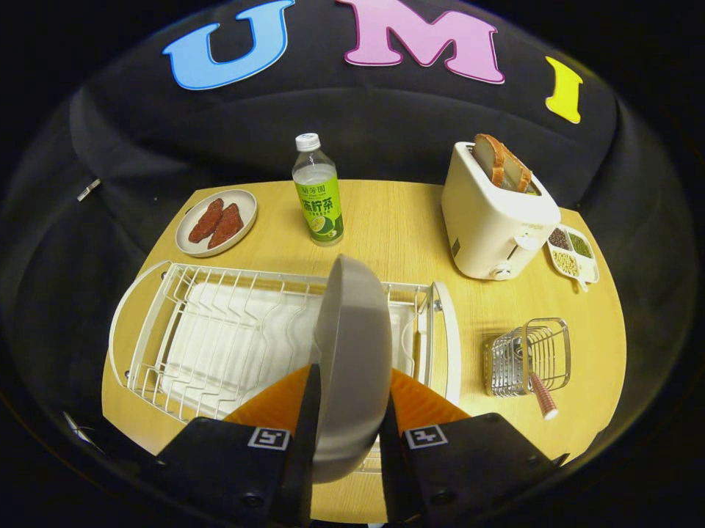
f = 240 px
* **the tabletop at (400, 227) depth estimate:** 43.2 cm.
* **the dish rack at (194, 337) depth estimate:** 30.3 cm.
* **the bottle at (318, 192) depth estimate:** 30.4 cm.
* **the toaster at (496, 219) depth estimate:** 24.5 cm.
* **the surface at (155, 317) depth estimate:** 26.0 cm.
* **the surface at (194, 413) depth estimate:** 22.8 cm.
